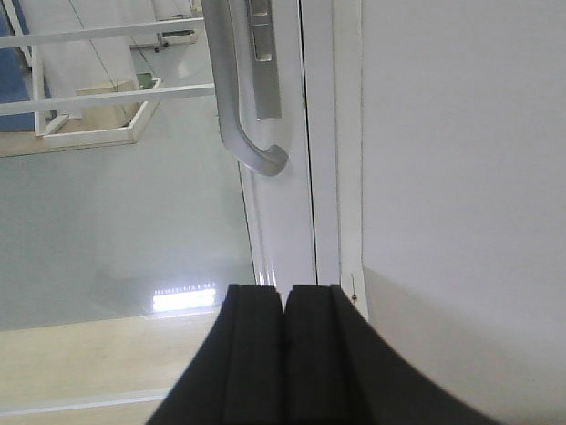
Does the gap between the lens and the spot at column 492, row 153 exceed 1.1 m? no
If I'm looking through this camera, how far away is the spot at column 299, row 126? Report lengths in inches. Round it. around 19 in
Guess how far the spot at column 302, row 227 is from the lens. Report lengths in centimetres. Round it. around 56 cm
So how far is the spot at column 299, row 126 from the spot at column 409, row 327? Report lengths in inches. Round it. around 15 in
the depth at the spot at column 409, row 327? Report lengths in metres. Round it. around 0.68 m
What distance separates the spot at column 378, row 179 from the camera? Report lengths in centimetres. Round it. around 54 cm
